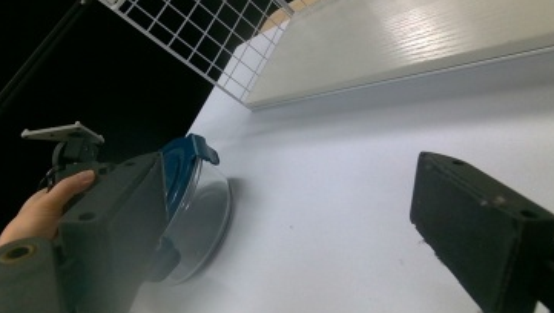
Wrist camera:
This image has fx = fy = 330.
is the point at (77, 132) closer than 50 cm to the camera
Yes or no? Yes
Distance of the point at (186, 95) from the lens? Approx. 134.4 cm
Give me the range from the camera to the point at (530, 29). Approx. 17.7 cm
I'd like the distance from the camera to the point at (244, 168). Approx. 34.7 cm
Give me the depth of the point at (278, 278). Approx. 23.0 cm
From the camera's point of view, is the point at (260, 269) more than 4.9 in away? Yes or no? Yes
